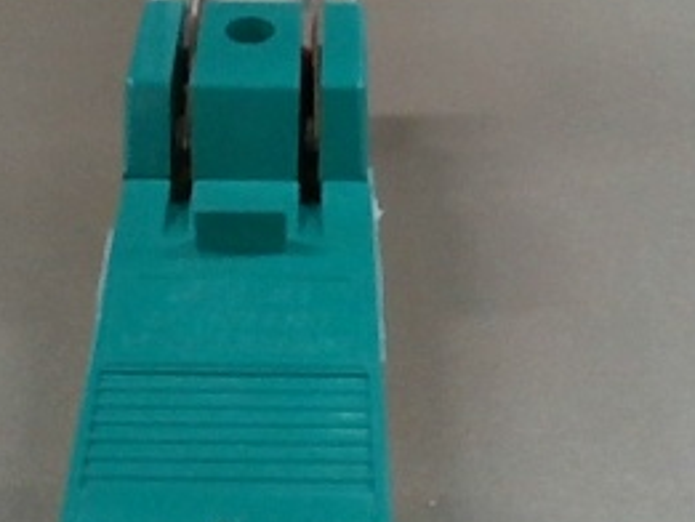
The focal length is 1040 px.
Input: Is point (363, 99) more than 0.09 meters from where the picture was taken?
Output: Yes.
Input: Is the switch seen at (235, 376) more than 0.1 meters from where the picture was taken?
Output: Yes.
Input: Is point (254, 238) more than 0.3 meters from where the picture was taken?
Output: No.
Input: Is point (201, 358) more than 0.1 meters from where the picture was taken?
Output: Yes.
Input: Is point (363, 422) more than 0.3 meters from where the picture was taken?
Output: No.
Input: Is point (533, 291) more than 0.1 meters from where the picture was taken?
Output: Yes.
